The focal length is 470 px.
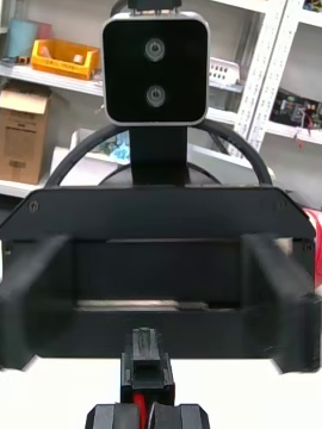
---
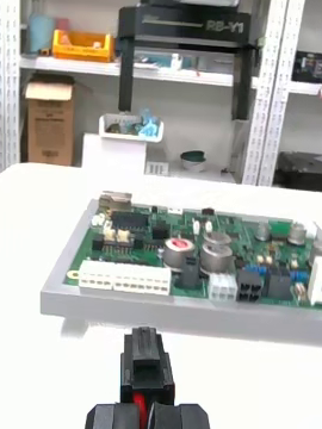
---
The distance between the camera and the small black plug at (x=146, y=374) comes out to 12 cm.
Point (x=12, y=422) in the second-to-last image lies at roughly 56 cm from the camera.
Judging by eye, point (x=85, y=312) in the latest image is 27 cm from the camera.
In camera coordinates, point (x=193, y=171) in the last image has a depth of 289 cm.
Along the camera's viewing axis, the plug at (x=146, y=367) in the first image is 12 cm out.
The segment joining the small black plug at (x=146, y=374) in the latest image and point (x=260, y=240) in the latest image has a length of 25 cm.
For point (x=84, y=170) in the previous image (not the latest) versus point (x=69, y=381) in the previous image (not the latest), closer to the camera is point (x=69, y=381) in the previous image (not the latest).
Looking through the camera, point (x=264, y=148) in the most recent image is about 254 cm away.
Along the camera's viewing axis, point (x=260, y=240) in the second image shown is 36 cm out.
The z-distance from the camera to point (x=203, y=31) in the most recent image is 35 cm.
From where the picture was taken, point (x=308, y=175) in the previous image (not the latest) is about 279 cm away.
